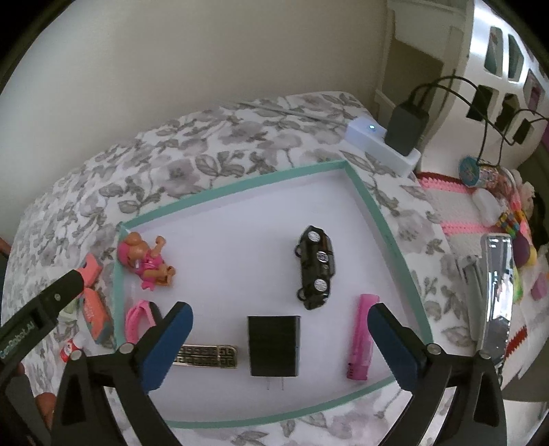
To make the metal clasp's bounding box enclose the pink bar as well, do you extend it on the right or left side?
Right

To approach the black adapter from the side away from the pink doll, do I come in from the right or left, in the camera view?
Right

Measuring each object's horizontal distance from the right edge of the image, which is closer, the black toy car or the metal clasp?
The black toy car

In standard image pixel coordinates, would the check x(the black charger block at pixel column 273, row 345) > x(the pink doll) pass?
Yes

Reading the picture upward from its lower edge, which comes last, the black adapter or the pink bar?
The black adapter

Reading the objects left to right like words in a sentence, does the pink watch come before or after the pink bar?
Before

